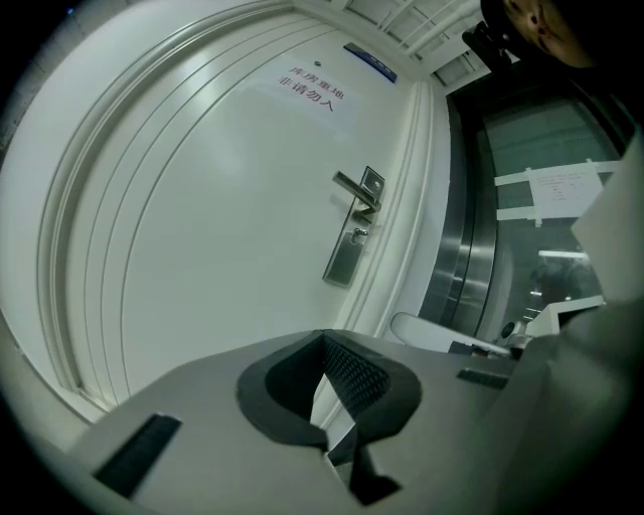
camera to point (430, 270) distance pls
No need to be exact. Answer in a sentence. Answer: Point (430, 270) sits 475 millimetres from the camera.
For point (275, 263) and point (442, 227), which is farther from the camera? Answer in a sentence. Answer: Comparing how far point (275, 263) and point (442, 227) are from the camera, the farther is point (442, 227).
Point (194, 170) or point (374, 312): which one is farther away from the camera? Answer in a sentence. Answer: When point (194, 170) and point (374, 312) are compared by camera distance, the farther is point (374, 312).
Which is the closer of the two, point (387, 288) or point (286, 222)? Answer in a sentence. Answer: Between point (387, 288) and point (286, 222), the lens is nearest to point (286, 222).
